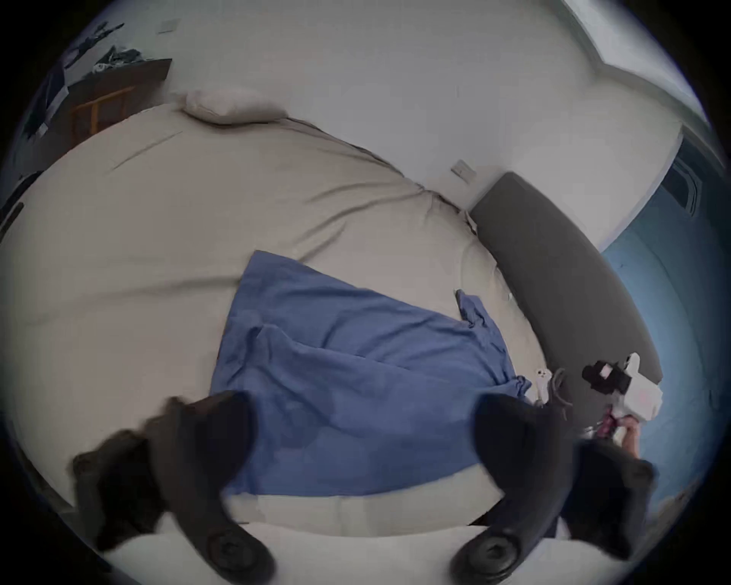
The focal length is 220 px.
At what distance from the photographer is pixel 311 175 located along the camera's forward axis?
55.1cm

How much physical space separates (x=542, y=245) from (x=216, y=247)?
1.27 metres

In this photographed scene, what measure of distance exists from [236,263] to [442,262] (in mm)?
587

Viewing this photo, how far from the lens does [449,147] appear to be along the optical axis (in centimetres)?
105.7

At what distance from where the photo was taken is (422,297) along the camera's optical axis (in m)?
0.48

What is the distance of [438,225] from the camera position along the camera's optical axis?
0.89 meters

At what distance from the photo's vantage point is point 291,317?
0.27 m

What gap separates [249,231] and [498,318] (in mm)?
789

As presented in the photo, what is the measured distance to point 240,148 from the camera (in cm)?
45.7

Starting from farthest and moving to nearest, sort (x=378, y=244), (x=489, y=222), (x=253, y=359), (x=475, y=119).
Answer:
1. (x=489, y=222)
2. (x=475, y=119)
3. (x=378, y=244)
4. (x=253, y=359)

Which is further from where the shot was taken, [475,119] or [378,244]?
[475,119]

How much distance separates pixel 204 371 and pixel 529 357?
0.98m

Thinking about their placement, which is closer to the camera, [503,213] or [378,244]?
[378,244]

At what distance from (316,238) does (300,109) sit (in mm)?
1014

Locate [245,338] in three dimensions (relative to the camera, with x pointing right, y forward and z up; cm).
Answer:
(-13.4, 21.5, -5.0)

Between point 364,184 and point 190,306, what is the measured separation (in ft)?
2.25

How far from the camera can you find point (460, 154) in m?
1.08

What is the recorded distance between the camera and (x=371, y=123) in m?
0.95

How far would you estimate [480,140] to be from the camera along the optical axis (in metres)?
0.99

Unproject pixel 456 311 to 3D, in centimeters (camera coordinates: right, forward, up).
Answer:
(23.9, 53.6, -4.8)

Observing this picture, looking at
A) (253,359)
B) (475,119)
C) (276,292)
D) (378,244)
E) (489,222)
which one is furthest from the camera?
(489,222)

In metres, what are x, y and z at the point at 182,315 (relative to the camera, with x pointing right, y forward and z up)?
(-0.212, 0.191, -0.026)
